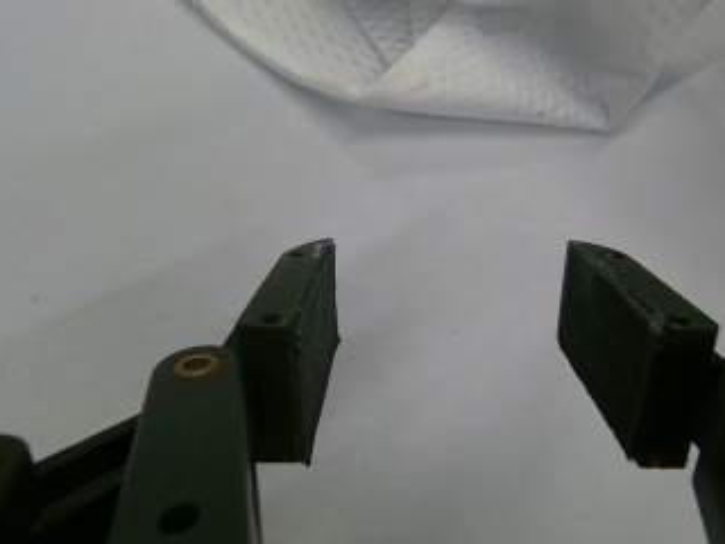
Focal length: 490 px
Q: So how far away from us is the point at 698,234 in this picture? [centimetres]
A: approx. 18.8 centimetres
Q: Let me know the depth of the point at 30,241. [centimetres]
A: approx. 14.1 centimetres
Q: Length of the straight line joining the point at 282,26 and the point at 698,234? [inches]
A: approx. 7.2 inches
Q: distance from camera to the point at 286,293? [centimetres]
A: approx. 8.3 centimetres
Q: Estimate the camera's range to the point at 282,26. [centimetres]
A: approx. 18.5 centimetres
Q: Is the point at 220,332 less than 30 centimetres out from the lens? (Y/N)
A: Y
